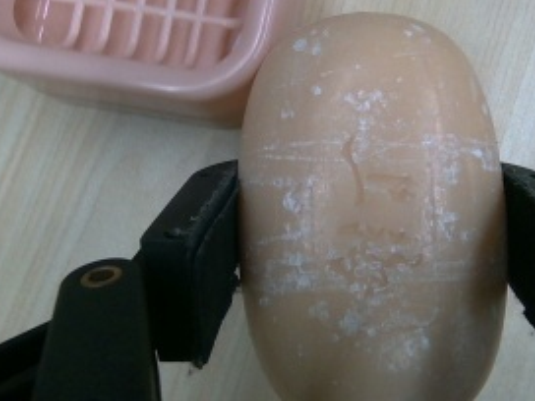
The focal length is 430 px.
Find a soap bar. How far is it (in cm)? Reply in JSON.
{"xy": [372, 205], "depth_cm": 7.5}
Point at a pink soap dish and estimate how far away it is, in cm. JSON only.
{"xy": [138, 14], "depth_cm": 12.1}
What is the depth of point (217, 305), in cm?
7.7
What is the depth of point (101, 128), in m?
0.136
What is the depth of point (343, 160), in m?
0.077
